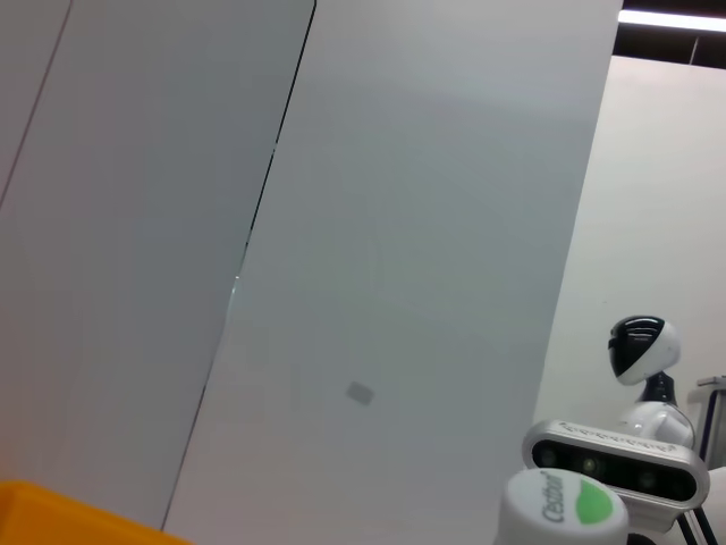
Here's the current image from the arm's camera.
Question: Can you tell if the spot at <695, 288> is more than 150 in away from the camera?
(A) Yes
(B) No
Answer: B

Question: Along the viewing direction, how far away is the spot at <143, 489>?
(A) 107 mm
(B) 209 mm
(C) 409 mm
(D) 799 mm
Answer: D

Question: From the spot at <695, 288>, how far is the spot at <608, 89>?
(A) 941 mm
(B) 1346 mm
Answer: A

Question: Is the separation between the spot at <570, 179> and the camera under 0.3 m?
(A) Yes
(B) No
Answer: B

